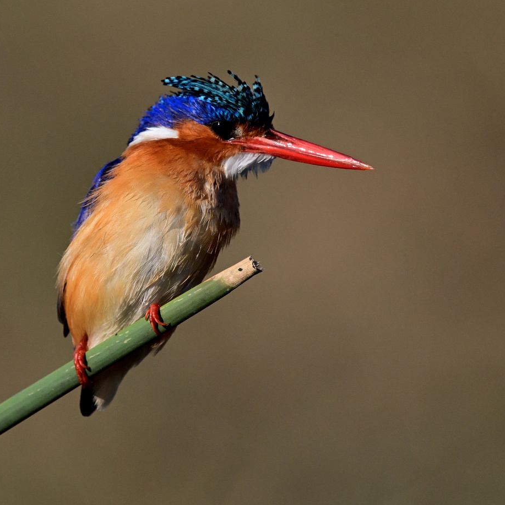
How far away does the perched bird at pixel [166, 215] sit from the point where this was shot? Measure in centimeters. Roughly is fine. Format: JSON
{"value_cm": 20}

